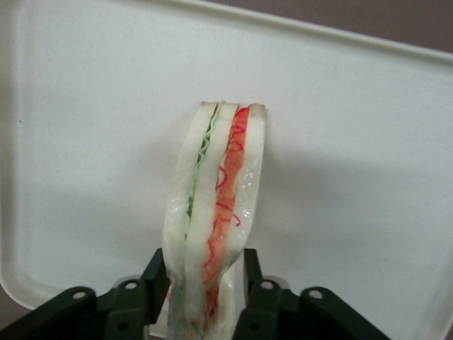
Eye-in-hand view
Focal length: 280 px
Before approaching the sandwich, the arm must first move 0 centimetres to the right and 3 centimetres up.
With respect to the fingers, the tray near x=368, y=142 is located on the right.
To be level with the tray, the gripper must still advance 5 centimetres.
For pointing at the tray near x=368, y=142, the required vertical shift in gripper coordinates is up.
